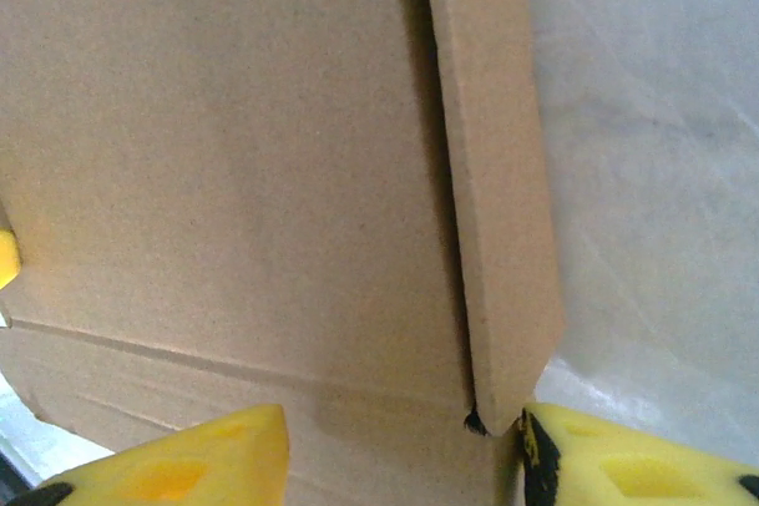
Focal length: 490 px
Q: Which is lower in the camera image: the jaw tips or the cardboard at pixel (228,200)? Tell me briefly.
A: In the camera image, the jaw tips appear lower than the cardboard at pixel (228,200).
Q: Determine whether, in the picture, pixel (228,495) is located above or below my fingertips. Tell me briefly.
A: Pixel (228,495) appears below the fingertips in the picture.
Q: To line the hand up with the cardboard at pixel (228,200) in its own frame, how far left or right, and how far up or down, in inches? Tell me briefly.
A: Move the gripper 1.5 inches left and 1.4 inches up.
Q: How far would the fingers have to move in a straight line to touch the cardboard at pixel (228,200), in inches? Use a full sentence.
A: The distance separating the cardboard at pixel (228,200) from the fingertips is 2.3 inches.
